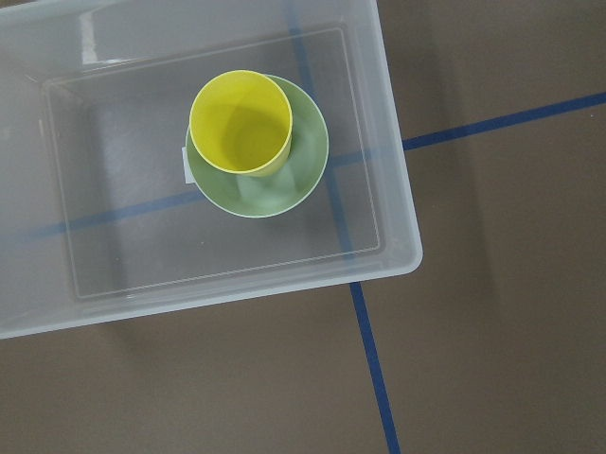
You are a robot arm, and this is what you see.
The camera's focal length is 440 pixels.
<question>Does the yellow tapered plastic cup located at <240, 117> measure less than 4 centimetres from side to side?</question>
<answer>no</answer>
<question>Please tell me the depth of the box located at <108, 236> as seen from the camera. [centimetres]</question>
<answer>roughly 41.7 centimetres</answer>
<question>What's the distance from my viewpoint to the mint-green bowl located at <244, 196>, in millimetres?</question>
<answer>roughly 409 millimetres</answer>
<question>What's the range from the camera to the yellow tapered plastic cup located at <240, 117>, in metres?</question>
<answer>roughly 0.393 metres</answer>
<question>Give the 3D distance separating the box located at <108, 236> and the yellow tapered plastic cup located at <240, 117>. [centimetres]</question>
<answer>roughly 16.9 centimetres</answer>
